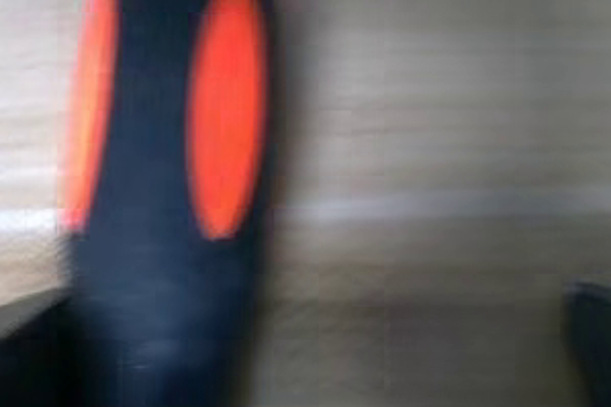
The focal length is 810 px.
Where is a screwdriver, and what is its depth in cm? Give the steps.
Position in the image: (174, 97)
Edge pixels: (68, 298), (249, 311)
Size in pixels = √((249 - 68)² + (311 - 298)²) = 181 px
Physical size ≈ 2.1 cm
Distance from the camera = focal length × physical size / size in pixels = 810 × 2.1 / 181 = 9.4 cm
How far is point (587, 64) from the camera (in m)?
0.115
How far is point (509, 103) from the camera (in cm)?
11.3
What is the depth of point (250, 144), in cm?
9.5
